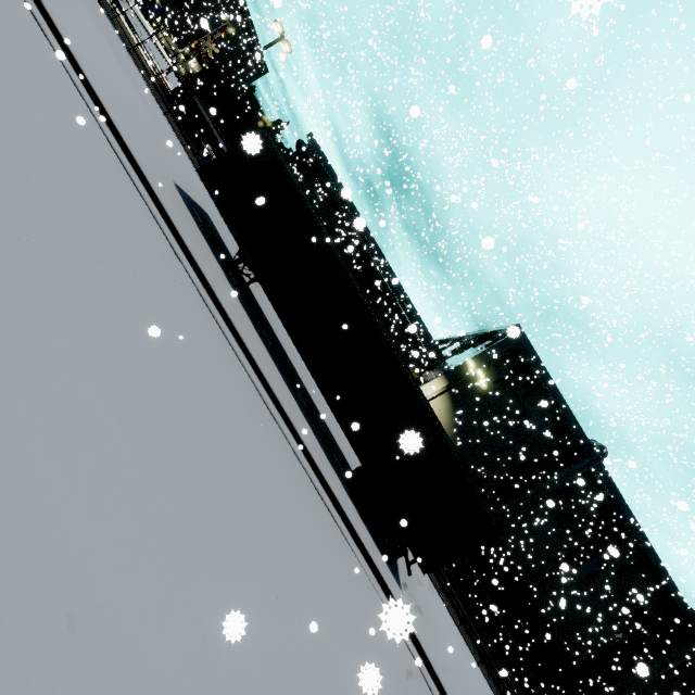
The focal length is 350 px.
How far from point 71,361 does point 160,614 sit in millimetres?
2809

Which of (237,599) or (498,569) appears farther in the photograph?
(498,569)

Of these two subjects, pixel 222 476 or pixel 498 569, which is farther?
pixel 498 569

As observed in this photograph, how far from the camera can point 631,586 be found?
3016 centimetres

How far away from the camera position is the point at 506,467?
101 feet

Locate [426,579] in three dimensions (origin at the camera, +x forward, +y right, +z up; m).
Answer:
(16.92, 3.83, -11.29)

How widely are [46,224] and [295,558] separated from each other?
6600 mm

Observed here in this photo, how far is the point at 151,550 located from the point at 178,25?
76.2 metres

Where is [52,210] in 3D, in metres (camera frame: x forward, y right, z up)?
(5.16, -4.37, 2.04)

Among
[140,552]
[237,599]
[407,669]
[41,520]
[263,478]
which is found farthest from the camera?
[407,669]

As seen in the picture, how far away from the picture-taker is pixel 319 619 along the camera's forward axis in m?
5.93

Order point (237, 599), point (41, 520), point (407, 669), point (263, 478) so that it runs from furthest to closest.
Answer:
point (407, 669)
point (263, 478)
point (237, 599)
point (41, 520)

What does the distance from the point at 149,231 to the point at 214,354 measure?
3363 millimetres

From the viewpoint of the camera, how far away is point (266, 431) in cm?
831

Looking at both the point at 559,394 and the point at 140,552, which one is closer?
the point at 140,552

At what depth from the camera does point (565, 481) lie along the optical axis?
94.0 feet

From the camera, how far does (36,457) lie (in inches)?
118

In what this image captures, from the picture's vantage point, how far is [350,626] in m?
6.89

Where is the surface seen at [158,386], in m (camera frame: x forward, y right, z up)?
(5.22, -2.85, -0.58)

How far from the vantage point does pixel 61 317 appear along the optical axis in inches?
164

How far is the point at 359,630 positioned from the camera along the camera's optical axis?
23.6 feet

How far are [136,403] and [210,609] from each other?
261 cm

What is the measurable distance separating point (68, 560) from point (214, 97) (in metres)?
29.6
